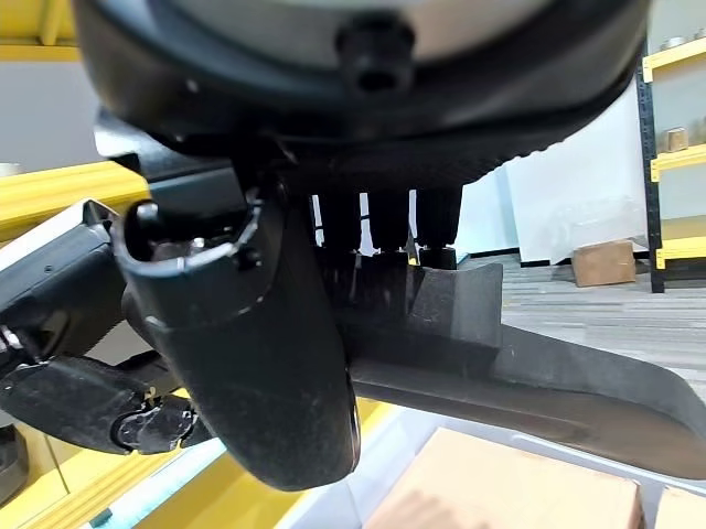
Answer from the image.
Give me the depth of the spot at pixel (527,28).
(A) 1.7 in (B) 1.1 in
A
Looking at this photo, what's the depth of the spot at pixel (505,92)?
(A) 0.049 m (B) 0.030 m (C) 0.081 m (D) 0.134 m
A
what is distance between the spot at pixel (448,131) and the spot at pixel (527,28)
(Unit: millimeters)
16 mm.
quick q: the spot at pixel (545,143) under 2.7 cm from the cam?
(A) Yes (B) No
B
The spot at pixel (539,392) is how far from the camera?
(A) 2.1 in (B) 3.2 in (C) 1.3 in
B
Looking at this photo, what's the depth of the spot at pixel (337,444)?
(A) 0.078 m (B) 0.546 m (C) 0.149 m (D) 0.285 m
A
